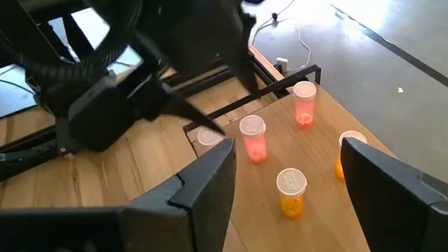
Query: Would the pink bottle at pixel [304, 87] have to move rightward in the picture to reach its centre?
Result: no
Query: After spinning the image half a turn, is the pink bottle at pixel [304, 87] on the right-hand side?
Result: no
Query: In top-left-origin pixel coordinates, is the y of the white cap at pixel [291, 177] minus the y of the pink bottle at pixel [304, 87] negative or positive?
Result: positive
